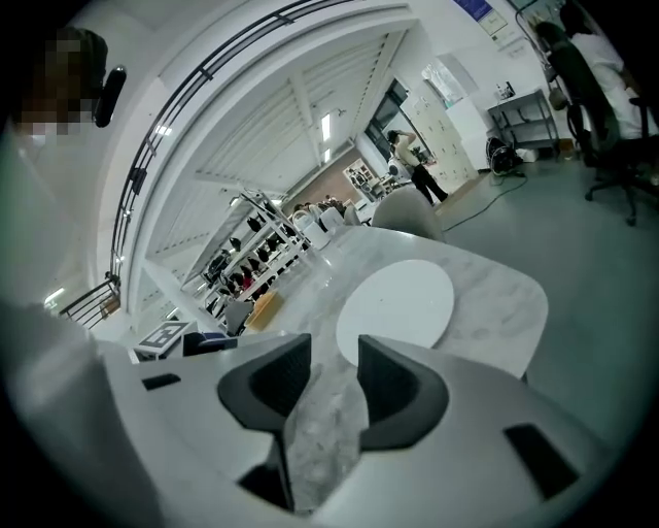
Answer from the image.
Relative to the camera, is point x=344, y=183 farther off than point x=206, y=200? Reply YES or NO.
YES.
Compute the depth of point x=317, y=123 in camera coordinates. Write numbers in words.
Nine feet.
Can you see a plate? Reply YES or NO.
YES.
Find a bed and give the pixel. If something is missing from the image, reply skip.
skip
